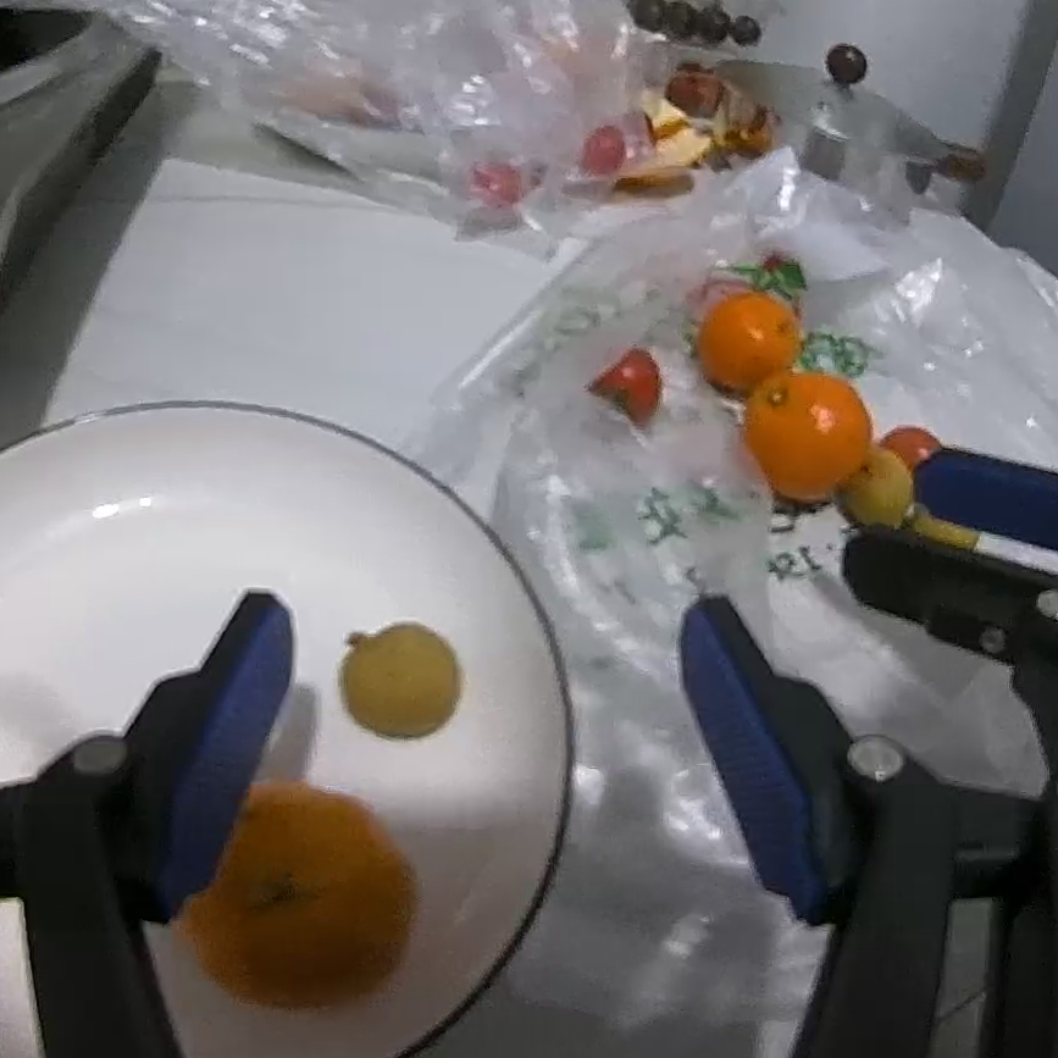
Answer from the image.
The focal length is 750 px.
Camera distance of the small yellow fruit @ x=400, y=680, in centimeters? 15.0 cm
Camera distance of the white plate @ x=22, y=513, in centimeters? 17.5 cm
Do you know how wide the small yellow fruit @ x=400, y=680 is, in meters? 0.027 m
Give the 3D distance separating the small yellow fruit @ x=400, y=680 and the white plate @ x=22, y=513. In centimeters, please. 11.4 cm
